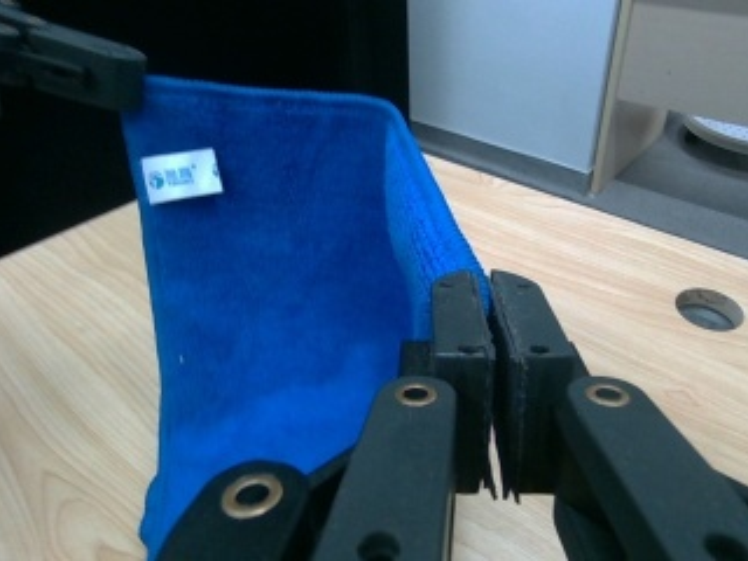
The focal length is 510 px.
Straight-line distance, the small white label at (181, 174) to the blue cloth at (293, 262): 6.6 cm.
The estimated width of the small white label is 2.1 cm.
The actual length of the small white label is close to 3.2 cm.
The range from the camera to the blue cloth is 25.9 cm.
